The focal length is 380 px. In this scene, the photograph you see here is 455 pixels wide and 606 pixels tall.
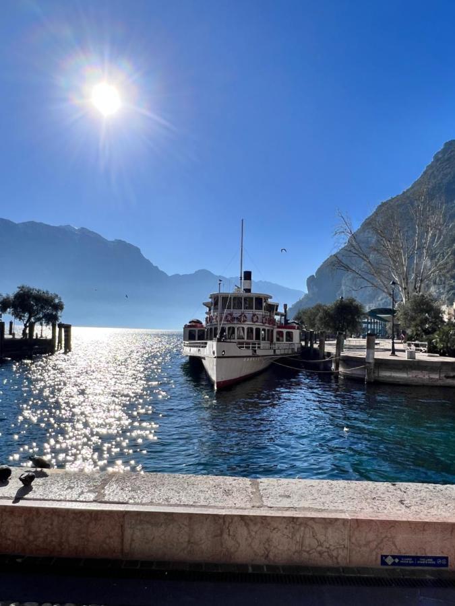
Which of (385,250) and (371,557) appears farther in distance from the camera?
(385,250)

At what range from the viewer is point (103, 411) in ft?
66.8

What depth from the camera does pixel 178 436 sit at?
50.2 feet

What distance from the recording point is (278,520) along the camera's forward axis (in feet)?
11.1

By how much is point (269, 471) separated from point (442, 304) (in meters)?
49.8

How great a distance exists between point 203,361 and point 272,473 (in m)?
25.4

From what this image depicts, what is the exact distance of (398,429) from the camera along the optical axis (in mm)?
15859

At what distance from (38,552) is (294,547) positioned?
2367 mm

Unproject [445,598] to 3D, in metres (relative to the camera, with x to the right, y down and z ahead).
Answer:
(1.78, 2.41, 3.09)

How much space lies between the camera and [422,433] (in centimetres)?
1521

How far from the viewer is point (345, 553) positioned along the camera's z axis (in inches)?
133

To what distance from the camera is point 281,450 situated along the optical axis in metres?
13.0

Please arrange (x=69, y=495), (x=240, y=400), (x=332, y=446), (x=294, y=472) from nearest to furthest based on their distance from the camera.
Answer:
(x=69, y=495)
(x=294, y=472)
(x=332, y=446)
(x=240, y=400)

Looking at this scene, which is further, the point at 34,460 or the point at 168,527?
the point at 34,460

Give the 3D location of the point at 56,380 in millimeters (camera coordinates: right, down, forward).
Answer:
(-14368, 6534, 31797)

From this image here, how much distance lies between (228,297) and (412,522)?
30548mm

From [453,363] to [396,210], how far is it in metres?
38.5

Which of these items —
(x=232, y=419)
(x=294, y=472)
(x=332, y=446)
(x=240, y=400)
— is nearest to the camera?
(x=294, y=472)

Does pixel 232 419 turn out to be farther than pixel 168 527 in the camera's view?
Yes

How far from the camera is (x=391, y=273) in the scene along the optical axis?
60.4 metres

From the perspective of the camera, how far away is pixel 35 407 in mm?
21500

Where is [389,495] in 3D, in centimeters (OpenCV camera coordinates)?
(181, 216, 424)

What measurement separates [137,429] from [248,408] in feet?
21.6
